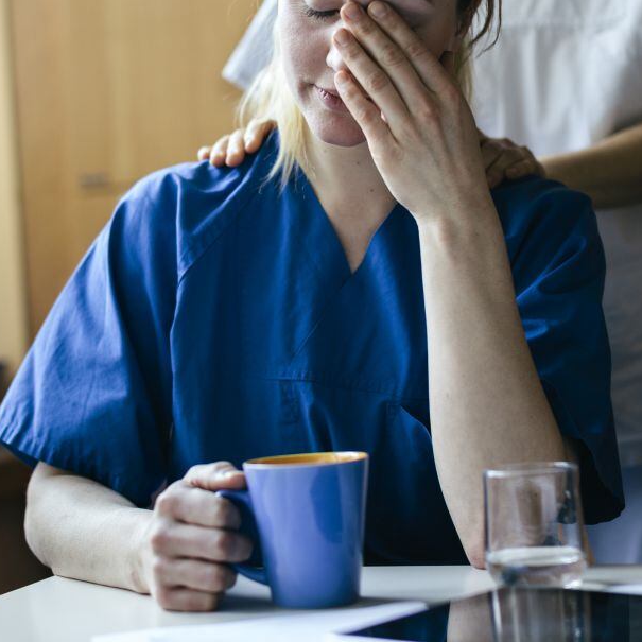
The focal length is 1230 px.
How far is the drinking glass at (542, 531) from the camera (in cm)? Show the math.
Endpoints: (536, 464), (536, 587)
Physical span ≈ 7.5 cm
Apparent span = 587 - 464 = 123 px
Depth = focal length * physical span / apparent span = 1230 * 7.5 / 123 = 75.0 cm
